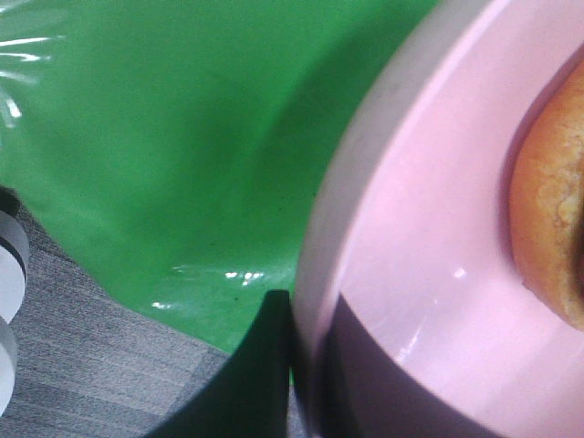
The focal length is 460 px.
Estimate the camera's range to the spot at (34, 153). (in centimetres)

Roughly 17.0 cm.

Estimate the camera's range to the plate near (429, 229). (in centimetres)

Roughly 12.2 cm.

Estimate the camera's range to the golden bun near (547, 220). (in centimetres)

Roughly 12.6 cm.

